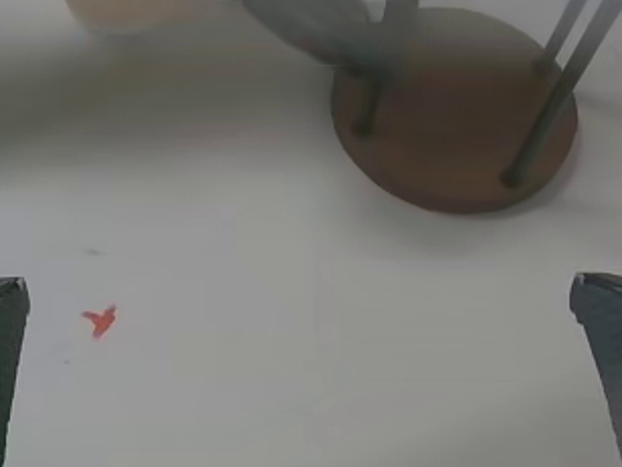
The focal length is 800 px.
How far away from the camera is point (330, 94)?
0.357 m

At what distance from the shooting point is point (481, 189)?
33.7 centimetres

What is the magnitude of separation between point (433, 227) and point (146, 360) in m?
0.127

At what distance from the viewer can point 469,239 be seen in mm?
331

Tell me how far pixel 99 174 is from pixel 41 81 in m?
0.057

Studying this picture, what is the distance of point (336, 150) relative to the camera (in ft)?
1.129

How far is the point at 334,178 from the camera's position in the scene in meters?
0.338

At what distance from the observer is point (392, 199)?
336 mm

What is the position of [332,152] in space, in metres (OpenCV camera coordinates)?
(0.008, -0.034, 0.343)

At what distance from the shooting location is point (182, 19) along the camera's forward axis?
1.206ft

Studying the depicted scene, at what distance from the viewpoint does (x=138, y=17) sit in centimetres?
35.7

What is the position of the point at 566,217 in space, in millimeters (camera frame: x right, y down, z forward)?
(105, -7, 341)

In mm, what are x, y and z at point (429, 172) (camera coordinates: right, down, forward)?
(48, -25, 336)

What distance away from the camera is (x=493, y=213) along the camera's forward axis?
0.338 meters
